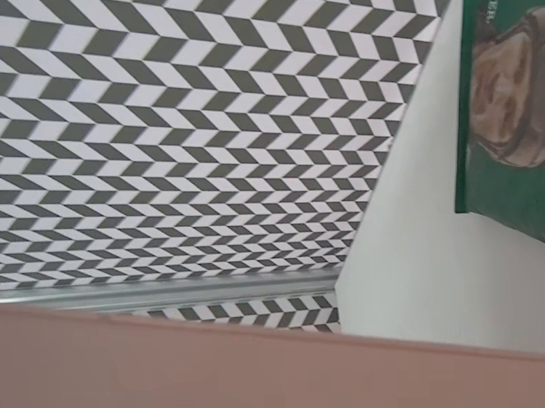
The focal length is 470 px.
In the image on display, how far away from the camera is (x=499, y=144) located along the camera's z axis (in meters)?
0.233

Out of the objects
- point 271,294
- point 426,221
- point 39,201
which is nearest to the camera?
point 426,221

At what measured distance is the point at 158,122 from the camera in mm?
462

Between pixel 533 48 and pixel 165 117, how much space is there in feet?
1.072

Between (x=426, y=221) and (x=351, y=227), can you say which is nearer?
(x=426, y=221)

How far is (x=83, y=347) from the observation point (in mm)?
75

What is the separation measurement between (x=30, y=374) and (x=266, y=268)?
0.658 m

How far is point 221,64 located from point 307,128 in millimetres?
106

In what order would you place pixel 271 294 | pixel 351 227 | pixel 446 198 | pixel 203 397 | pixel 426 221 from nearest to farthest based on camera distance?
pixel 203 397 < pixel 446 198 < pixel 426 221 < pixel 351 227 < pixel 271 294

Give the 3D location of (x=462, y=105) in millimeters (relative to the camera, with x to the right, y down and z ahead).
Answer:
(124, -61, 286)

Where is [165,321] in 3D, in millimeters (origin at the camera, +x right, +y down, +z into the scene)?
(-15, 17, 77)

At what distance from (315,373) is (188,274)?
0.662m

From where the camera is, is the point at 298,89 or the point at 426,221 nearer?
the point at 426,221

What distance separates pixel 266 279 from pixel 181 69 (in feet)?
1.306

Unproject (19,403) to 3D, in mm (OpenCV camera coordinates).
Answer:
(-31, 25, 71)

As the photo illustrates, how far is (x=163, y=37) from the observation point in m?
0.386

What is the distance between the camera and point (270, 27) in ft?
1.237

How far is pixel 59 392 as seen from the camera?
7.2cm

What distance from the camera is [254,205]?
0.583 metres

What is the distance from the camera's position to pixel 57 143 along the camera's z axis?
1.567ft

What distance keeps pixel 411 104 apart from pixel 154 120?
0.229 meters

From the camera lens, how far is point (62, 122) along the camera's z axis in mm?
457
